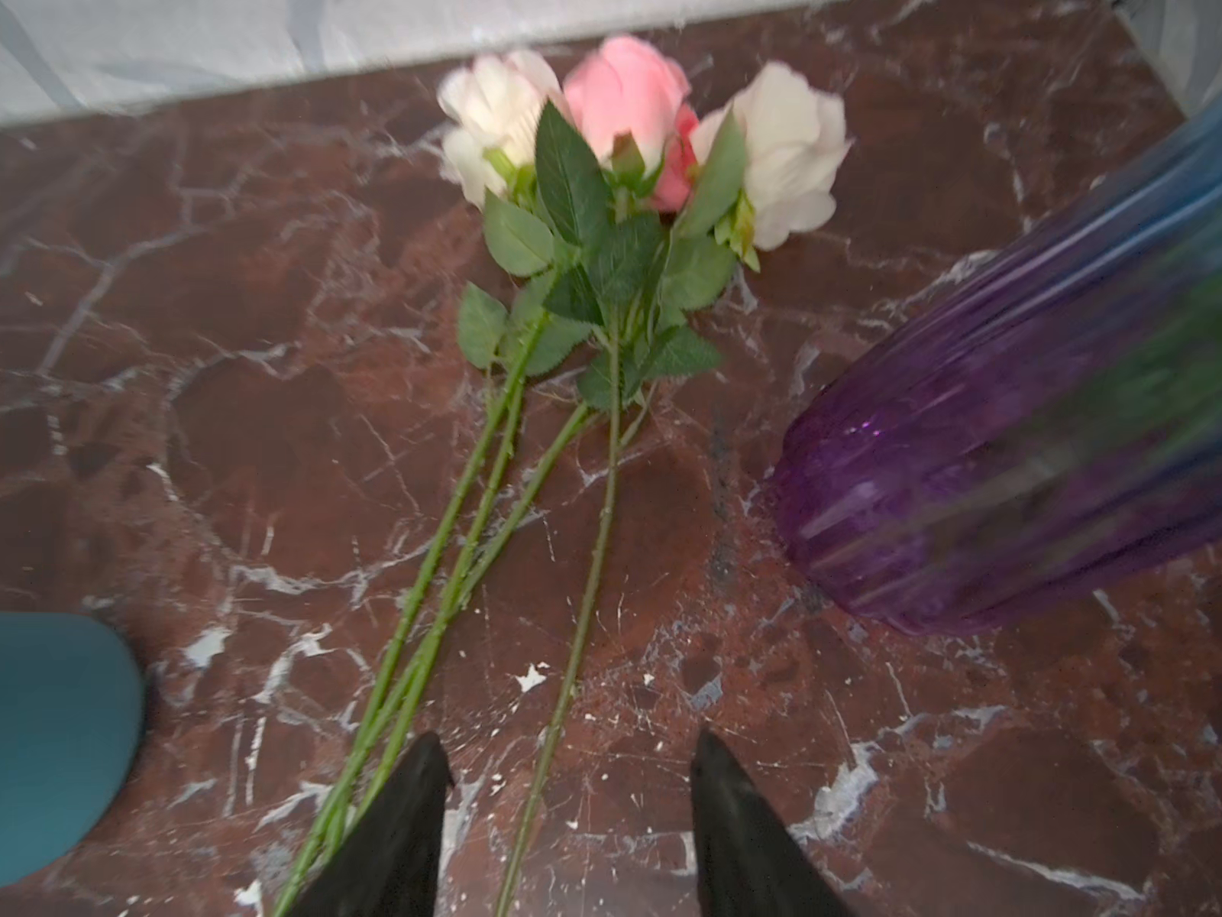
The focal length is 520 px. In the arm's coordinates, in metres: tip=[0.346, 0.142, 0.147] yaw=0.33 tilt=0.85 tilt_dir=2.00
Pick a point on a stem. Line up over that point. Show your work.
Stem: pixel (607, 507)
Spot straight below the gripper: (592, 714)
Offset right in the picture ≈ 0.010 m
Offset up in the picture ≈ 0.083 m
Picture right, in the arm's axes = (cos(yaw), sin(yaw)) = (cos(0.33), sin(0.33)) = (0.946, 0.324)
Picture up, in the arm's axes = (-sin(yaw), cos(yaw)) = (-0.324, 0.946)
Move = offset right · picture right + offset up · picture up = 0.010 · (0.946, 0.324) + 0.083 · (-0.324, 0.946) = (-0.017, 0.082) m
Goal = tip + move = (0.346, 0.142) + (-0.017, 0.082) = (0.329, 0.224) m
Length of the move = √((-0.017)² + 0.082²) = 0.084 m
Lined up before moving (within 0.02 m)? 0.084 ≥ 0.02, so no
